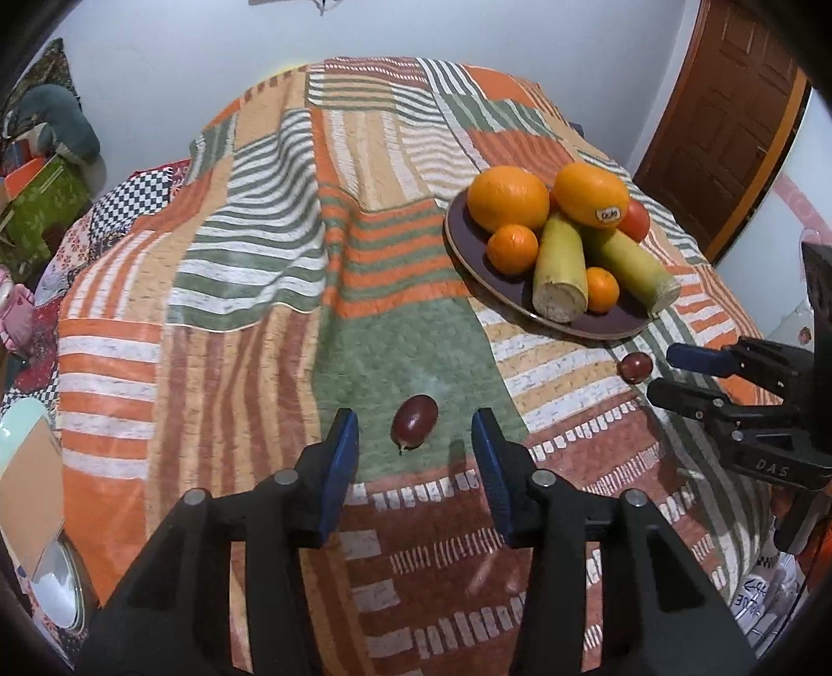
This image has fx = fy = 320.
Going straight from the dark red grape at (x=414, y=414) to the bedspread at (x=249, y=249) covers 16.6 cm.
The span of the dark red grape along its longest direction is 2.9 cm.
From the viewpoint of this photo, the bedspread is 20.4 cm away.
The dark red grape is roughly 1.9 cm across.
